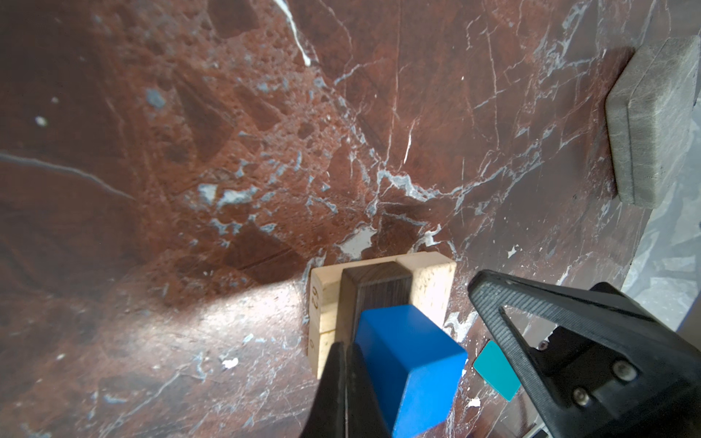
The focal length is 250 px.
How far does the spot at 113,333 lie from the point of view of this shot?

8.7 cm or so.

What distance separates the spot at 419,355 from the camera?

I'd estimate 8.3 cm.

How far off is the spot at 204,96 from whoever took this picture?

Roughly 8.2 cm.

How far is the spot at 137,375 away from the spot at 406,211?

Looks like 13.6 cm.

How far away does the spot at 118,192 sit from the point where this was shot?

Roughly 7.8 cm from the viewpoint.

i need the depth for the spot at 137,375

About 9.4 cm.

If I'm looking through this camera, how far away is the spot at 406,211?

13.9 cm, roughly.

